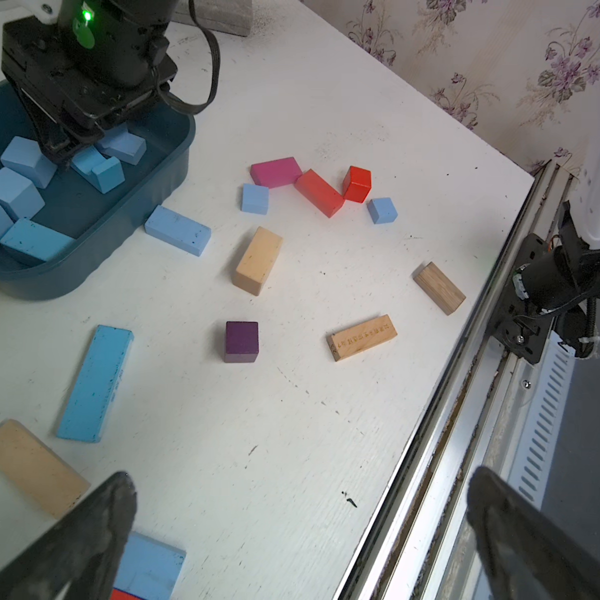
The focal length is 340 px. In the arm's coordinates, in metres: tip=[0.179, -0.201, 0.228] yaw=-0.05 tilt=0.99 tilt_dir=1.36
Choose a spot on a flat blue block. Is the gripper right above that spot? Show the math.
Flat blue block: at (148, 566)
Where the gripper would land: (244, 490)
Error right in the picture ≈ -0.064 m
Error up in the picture ≈ -0.044 m
Picture right, in the arm's axes = (cos(yaw), sin(yaw)) = (cos(-0.05), sin(-0.05)) = (0.999, -0.050)
Picture up, in the arm's axes = (-sin(yaw), cos(yaw)) = (0.050, 0.999)
Move = error right × picture right + error up × picture up = -0.064 × (0.999, -0.050) + (-0.044) × (0.050, 0.999) = (-0.066, -0.041) m
New position = tip + move = (0.179, -0.201) + (-0.066, -0.041) = (0.113, -0.242) m
Length of the move = √((-0.066)² + (-0.041)²) = 0.078 m
Lined up (within 0.02 m)? 0.078 ≥ 0.02, so no
